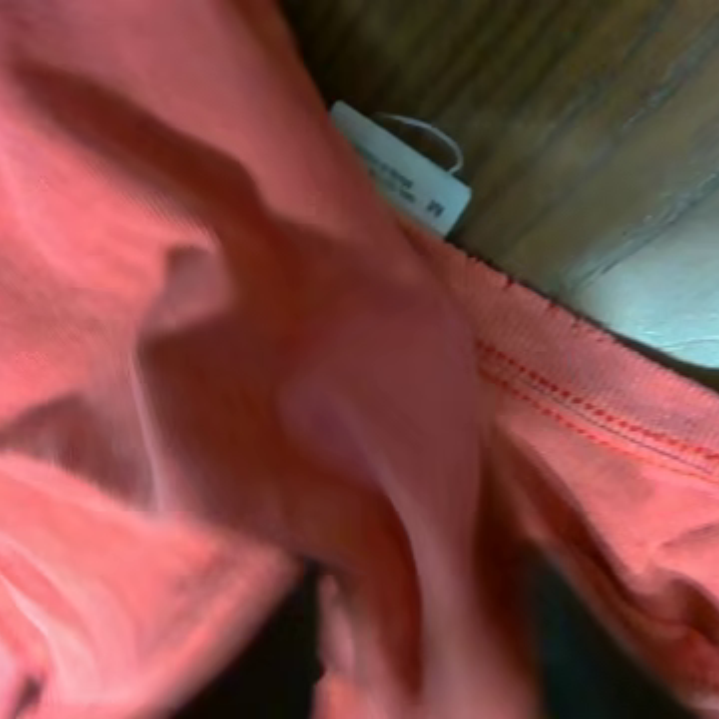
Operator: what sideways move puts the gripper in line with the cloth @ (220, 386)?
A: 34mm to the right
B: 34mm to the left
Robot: B: 34mm to the left
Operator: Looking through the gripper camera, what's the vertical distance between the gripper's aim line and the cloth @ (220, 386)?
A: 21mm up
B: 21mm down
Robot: A: 21mm up
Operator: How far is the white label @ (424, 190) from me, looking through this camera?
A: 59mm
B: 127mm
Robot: B: 127mm
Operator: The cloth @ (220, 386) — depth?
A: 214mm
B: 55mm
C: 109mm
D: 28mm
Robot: C: 109mm
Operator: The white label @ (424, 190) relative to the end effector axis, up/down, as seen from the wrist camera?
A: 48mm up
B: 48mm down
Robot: A: 48mm up
